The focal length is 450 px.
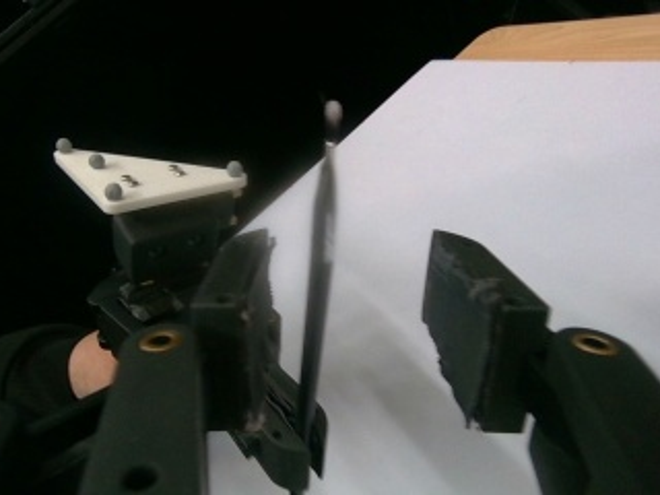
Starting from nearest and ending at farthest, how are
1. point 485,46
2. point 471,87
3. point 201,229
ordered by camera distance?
point 201,229 < point 471,87 < point 485,46

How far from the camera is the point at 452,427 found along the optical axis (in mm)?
256

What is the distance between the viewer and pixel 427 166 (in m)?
0.436

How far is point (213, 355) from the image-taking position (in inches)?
2.86

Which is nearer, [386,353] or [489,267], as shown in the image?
[489,267]

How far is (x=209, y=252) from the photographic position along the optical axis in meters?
0.214

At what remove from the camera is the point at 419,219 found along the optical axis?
0.389 m

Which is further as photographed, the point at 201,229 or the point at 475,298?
the point at 201,229

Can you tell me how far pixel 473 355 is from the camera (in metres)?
0.081

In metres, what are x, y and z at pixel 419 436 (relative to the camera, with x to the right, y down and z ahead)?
(0.051, 0.109, 0.262)

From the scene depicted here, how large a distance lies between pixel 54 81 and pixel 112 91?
0.098 metres

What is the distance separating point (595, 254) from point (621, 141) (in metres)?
0.105

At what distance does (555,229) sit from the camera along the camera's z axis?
30.9 centimetres

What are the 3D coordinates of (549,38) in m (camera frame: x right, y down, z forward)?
(0.245, -0.235, 0.513)

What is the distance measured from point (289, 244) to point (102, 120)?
1.964 ft

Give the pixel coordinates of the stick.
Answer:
(316, 287)

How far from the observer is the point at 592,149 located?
340 millimetres

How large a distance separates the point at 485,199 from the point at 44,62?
798 mm
